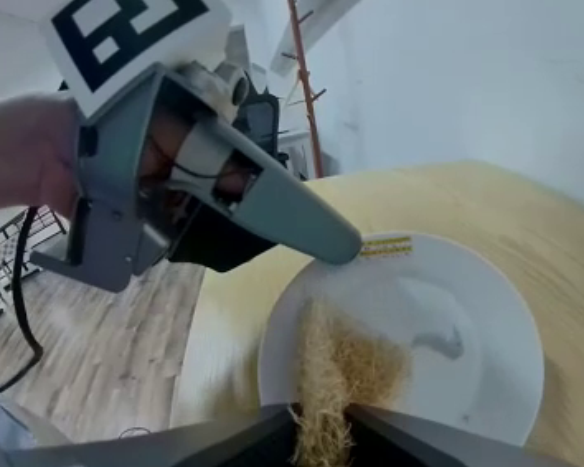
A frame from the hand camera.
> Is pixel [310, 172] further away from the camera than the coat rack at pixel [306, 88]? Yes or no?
Yes.
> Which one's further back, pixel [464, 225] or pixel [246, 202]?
Pixel [464, 225].
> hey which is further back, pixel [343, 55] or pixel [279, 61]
Pixel [279, 61].
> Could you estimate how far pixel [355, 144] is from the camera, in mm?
1285 mm.
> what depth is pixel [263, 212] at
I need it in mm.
129 mm.
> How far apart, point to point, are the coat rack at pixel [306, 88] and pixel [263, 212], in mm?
1270 mm.
